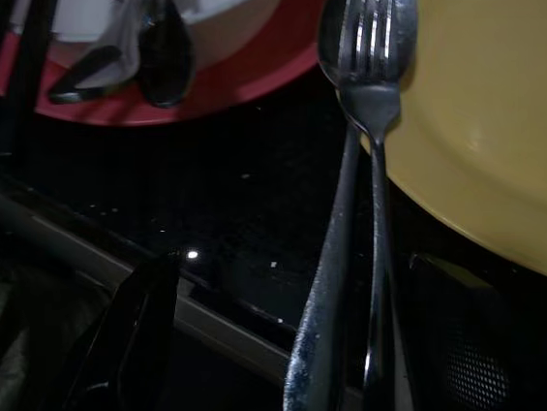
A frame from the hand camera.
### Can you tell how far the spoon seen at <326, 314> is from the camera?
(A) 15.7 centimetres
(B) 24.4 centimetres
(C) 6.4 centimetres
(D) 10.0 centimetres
D

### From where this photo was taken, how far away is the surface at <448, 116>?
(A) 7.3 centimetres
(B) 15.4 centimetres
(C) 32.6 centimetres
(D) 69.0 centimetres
B

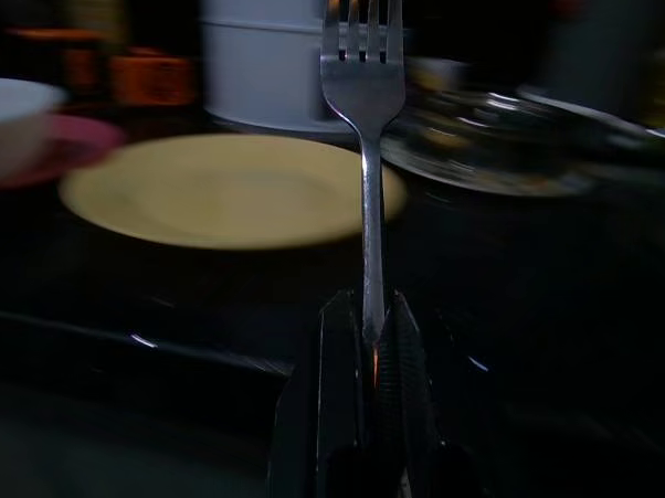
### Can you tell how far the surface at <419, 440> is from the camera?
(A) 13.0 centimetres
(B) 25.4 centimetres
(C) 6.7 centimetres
C

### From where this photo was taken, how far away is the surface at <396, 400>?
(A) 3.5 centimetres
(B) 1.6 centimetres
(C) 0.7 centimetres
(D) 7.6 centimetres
D

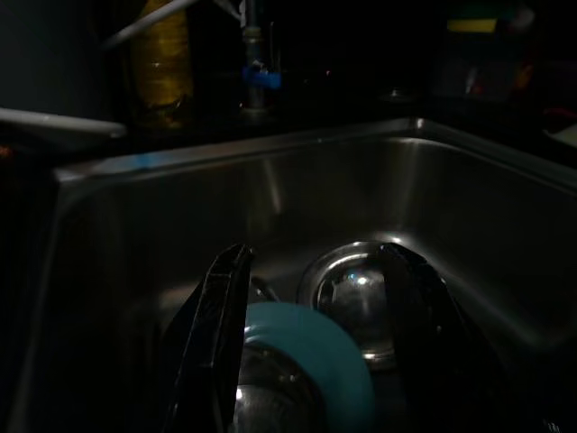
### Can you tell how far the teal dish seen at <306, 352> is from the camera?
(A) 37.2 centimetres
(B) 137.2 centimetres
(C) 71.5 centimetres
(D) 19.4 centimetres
A

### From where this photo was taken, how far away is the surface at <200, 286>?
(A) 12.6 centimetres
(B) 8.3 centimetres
B

